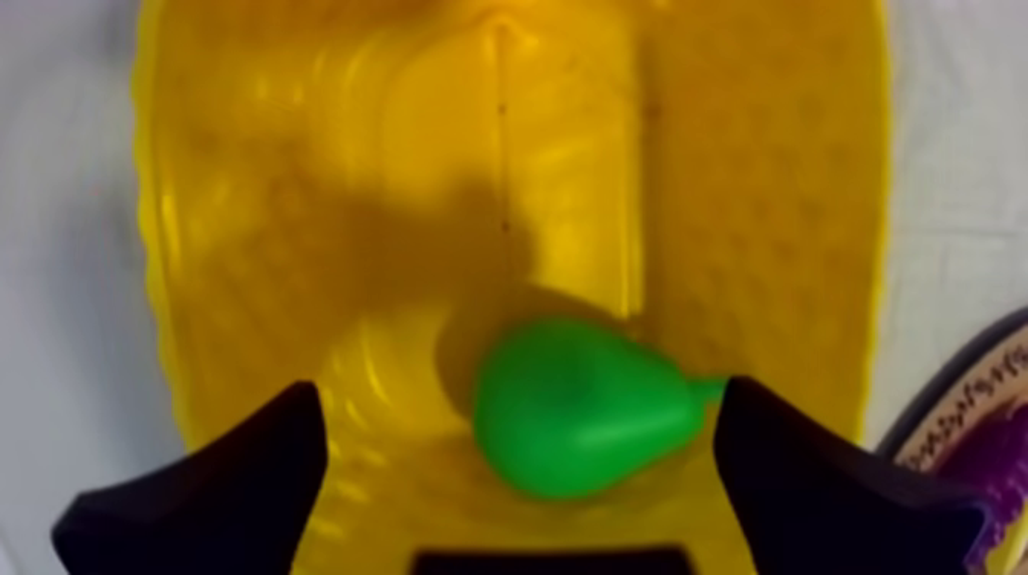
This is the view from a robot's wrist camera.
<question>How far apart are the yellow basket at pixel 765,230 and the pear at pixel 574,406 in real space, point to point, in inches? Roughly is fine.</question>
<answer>roughly 3 in</answer>
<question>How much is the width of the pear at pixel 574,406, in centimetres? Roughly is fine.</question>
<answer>7 cm or so.</answer>
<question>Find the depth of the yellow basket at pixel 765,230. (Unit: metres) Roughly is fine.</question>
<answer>It's 0.19 m away.</answer>
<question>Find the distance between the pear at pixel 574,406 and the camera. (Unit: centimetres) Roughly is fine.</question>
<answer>19 cm or so.</answer>
